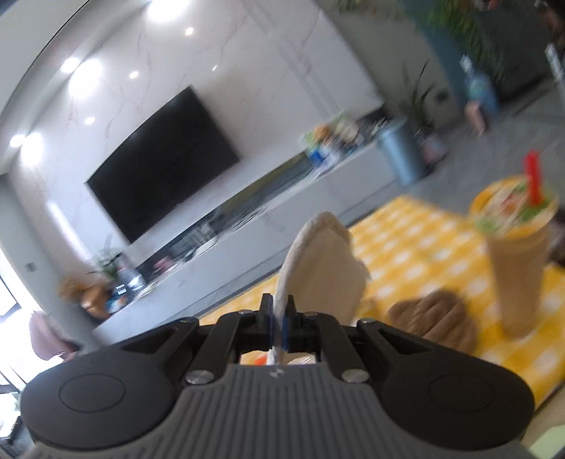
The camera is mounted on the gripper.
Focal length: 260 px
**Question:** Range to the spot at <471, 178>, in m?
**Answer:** 1.175 metres

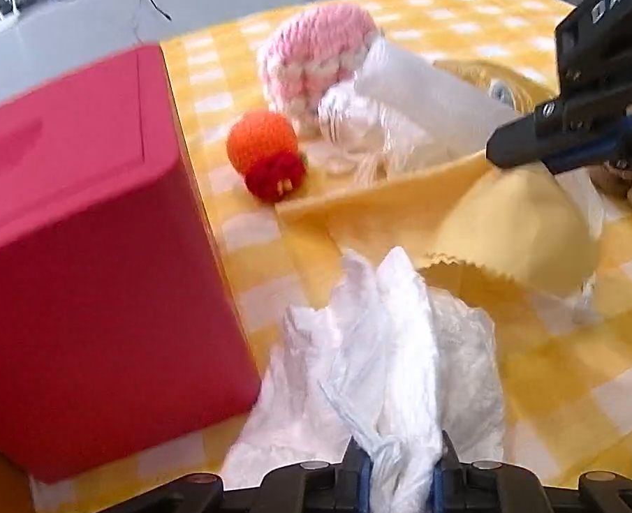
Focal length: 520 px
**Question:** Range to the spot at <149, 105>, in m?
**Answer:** 0.154 metres

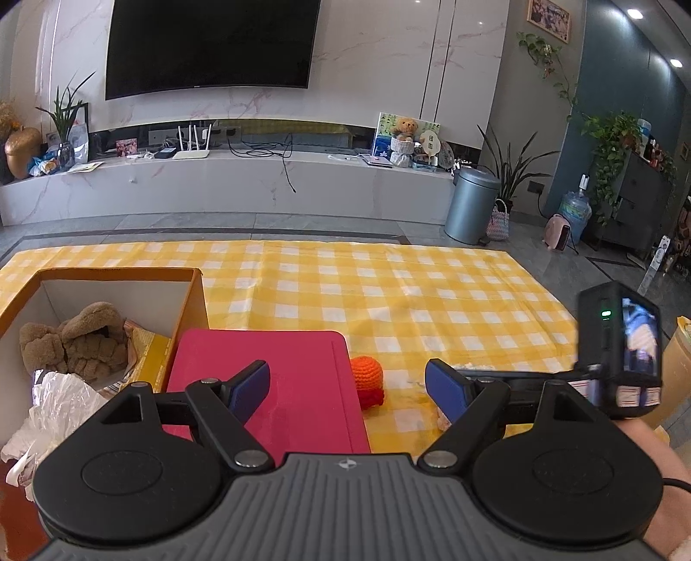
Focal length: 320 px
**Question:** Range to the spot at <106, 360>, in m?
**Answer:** 0.247 metres

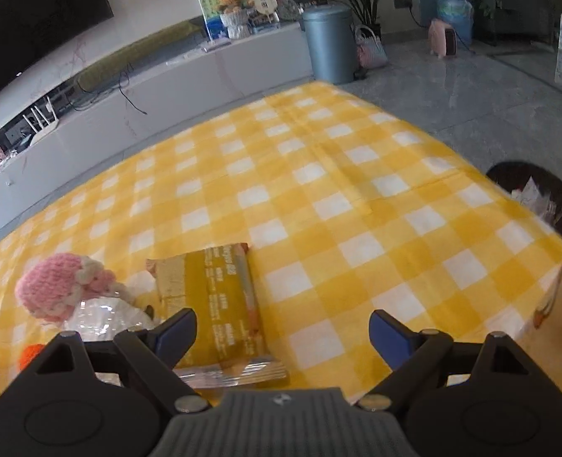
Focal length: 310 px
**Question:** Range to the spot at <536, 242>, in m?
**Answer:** 0.196 metres

